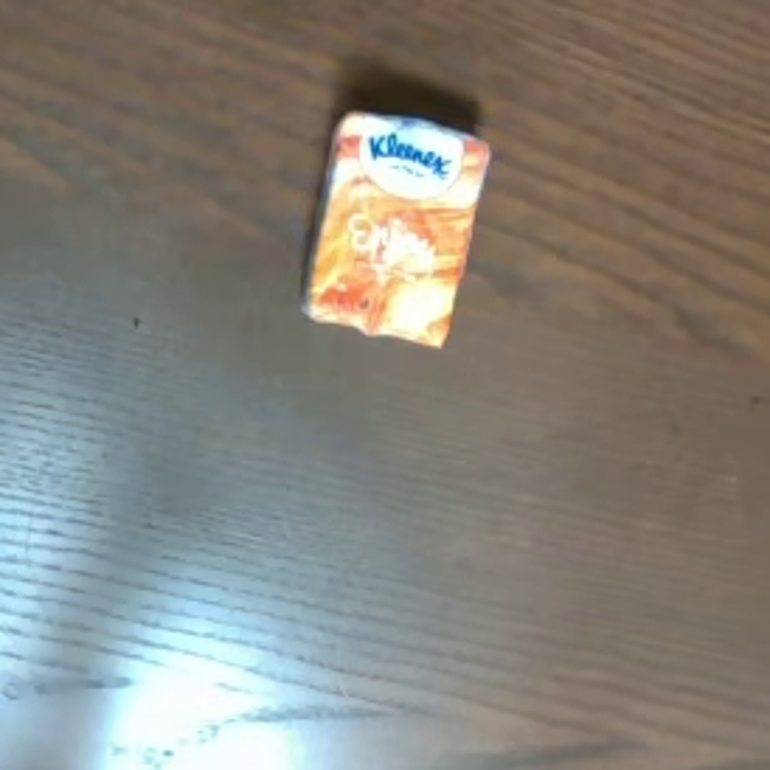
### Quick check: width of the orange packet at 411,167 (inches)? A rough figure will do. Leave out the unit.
2

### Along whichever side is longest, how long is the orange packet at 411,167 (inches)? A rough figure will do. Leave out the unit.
3

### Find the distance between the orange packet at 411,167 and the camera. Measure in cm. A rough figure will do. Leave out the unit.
31

